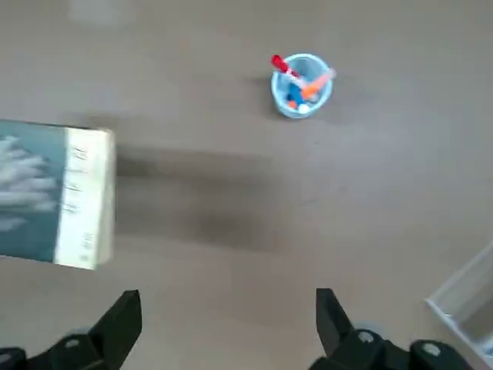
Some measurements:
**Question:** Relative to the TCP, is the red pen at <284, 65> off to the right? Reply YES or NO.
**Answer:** YES

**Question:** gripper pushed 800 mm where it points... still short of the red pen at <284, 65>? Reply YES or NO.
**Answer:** NO

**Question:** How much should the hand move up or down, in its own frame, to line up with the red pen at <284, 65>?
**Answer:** Shift 199 mm up to line up.

